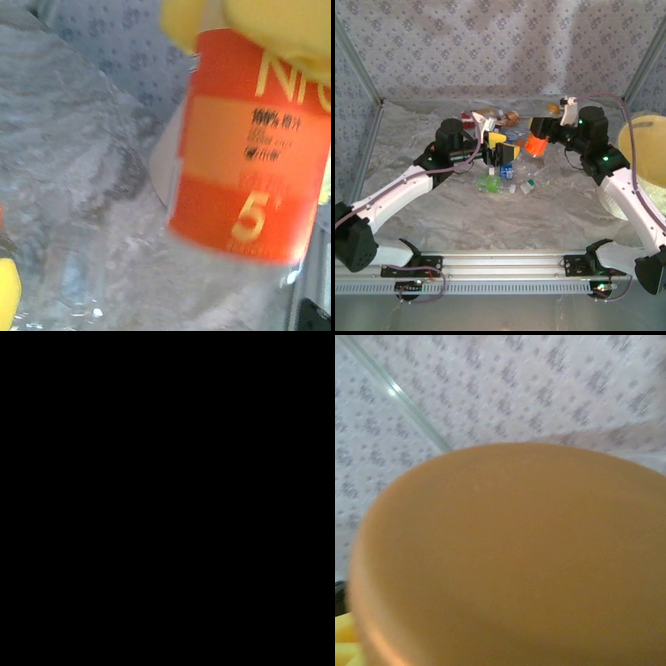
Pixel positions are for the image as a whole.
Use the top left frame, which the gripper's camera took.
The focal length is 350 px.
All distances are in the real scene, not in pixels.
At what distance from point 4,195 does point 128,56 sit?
1.421 ft

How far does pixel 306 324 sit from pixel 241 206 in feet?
1.51

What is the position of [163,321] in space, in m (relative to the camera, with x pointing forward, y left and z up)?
(0.410, 0.002, -0.180)

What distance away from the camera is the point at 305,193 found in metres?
0.12

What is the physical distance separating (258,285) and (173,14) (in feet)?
1.56

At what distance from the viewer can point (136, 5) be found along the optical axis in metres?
0.68

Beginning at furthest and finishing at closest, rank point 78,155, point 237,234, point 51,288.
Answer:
point 78,155 > point 51,288 > point 237,234

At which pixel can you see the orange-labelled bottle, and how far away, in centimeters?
[254,166], 11.3 centimeters

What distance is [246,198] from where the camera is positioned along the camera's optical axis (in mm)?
115

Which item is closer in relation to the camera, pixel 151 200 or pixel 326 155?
pixel 326 155

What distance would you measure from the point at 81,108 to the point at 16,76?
0.366 ft

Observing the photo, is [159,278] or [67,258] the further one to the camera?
[159,278]

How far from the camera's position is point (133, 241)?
18.20 inches

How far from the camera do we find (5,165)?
44.2 centimetres

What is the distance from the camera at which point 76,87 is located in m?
0.62

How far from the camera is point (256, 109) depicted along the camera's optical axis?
0.362 feet

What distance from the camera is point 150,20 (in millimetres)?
680

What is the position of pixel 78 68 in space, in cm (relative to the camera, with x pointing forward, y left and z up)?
(65.5, 16.4, 18.3)
